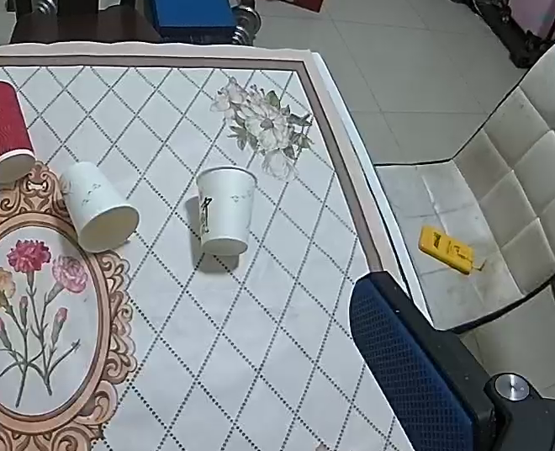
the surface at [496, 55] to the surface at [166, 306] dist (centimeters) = 258
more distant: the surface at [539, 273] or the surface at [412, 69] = surface at [412, 69]
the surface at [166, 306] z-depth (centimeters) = 56
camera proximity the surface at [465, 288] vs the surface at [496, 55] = surface at [465, 288]
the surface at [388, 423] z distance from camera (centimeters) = 56
